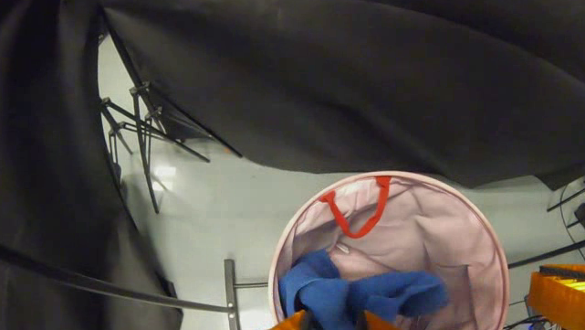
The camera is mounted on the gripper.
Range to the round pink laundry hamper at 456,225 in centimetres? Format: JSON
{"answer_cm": 39.0}
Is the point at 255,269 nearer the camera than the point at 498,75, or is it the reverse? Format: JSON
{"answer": "point at 498,75"}
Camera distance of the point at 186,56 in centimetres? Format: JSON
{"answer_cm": 52.3}
